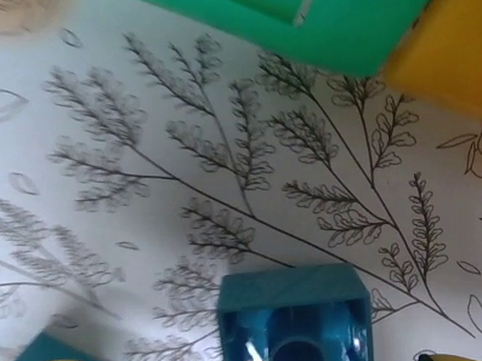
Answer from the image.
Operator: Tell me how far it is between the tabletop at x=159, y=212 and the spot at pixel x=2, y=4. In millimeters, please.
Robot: 60 millimeters.
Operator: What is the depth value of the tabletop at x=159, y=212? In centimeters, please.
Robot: 11.7 centimeters.
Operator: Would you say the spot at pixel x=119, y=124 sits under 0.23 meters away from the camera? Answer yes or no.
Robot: Yes.
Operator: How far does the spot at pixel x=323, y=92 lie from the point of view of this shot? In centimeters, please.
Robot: 11.1 centimeters.
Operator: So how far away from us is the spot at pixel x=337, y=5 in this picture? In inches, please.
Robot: 2.8 inches.
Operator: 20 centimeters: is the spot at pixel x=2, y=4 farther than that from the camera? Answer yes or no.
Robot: No.
